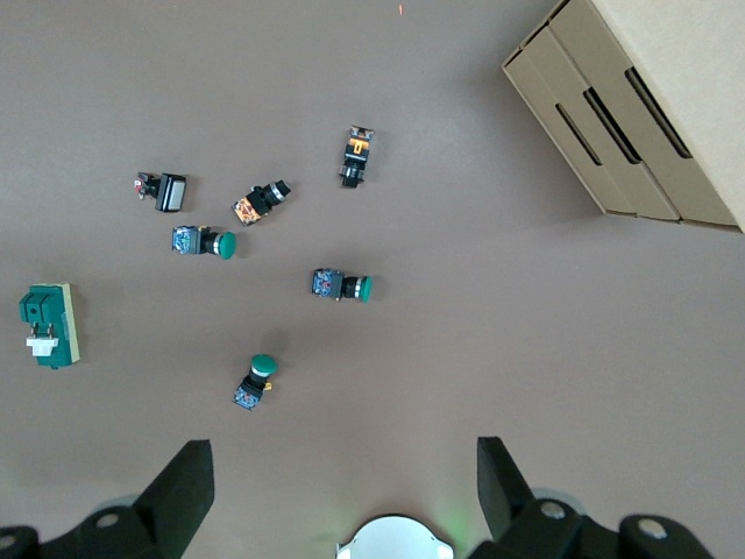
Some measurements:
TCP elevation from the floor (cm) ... 47.7
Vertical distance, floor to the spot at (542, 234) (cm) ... 0.0
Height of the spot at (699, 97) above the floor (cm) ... 25.0
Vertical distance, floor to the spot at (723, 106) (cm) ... 25.0
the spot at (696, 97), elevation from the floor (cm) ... 25.0
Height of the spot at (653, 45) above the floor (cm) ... 25.1
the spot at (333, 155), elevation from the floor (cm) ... 0.0
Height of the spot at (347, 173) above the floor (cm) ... 2.9
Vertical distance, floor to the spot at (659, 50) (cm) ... 25.1
